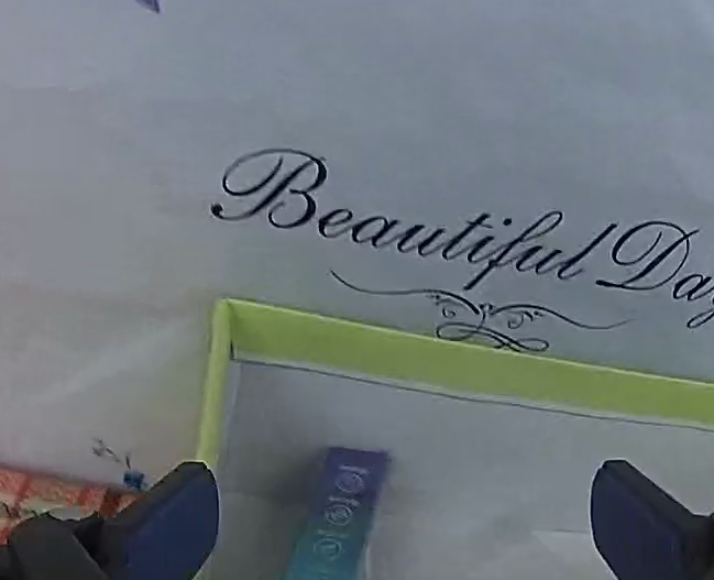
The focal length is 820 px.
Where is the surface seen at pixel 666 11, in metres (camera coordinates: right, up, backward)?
(0.079, 0.072, -0.191)

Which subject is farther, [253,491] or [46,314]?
[253,491]

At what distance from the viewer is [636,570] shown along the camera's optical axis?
113mm

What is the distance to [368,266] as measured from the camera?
0.23m

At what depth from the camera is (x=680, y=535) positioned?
0.335 feet

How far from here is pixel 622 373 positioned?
0.25m

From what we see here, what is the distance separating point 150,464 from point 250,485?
3.7 cm

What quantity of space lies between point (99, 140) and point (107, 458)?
0.12 metres

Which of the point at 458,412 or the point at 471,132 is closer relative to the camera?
the point at 471,132

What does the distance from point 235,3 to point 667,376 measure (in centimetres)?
18.0

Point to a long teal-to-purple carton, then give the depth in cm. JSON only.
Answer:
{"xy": [330, 561], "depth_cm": 22.6}

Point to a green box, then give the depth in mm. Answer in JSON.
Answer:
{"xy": [559, 380], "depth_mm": 252}

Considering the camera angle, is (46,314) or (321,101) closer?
(321,101)

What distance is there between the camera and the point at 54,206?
0.707 ft

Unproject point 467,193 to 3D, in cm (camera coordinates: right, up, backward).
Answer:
(2.9, 2.6, -21.8)

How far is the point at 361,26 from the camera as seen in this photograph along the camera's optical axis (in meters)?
0.19

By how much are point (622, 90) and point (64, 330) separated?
177 mm

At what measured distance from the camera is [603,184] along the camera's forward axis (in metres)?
0.22

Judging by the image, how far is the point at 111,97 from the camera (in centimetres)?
19.8
